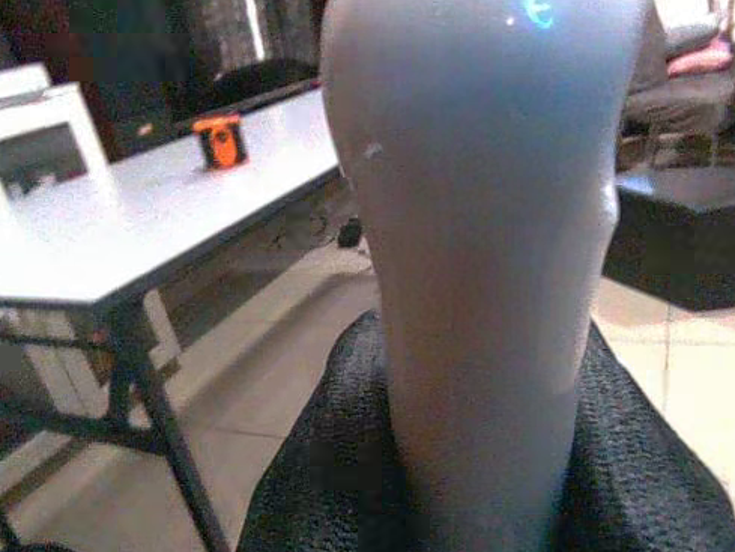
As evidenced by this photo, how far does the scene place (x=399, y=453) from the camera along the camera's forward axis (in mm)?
61

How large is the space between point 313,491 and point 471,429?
0.053 ft

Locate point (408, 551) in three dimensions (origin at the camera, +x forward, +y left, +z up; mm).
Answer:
(60, -4, -28)

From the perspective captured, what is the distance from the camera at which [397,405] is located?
60mm

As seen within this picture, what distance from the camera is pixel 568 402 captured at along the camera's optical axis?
0.193 feet

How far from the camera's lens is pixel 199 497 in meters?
0.757

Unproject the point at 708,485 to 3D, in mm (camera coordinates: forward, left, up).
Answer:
(57, -34, -21)

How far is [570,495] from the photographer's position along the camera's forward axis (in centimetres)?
5.8

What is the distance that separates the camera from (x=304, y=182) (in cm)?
83.1

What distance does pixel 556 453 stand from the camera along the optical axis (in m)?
0.058

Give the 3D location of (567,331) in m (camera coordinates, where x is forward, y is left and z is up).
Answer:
(0.059, -0.020, -0.006)

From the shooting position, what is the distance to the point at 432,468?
61mm

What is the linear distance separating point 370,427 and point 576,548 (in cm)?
2.3

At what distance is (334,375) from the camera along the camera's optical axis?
76 millimetres
